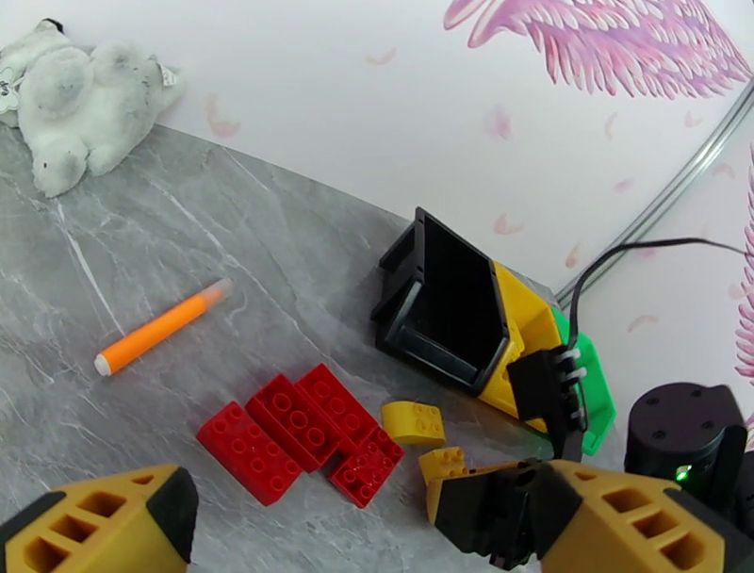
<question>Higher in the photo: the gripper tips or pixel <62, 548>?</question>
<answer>In the photo, the gripper tips appear higher than pixel <62, 548>.</answer>
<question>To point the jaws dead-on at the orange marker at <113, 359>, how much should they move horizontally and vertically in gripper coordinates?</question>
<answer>Go 15.9 cm left and 4.6 cm down.</answer>
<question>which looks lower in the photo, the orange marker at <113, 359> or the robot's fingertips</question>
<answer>In the photo, the robot's fingertips appear lower than the orange marker at <113, 359>.</answer>
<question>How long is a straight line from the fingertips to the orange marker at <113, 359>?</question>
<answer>Distance is 19.7 cm.</answer>
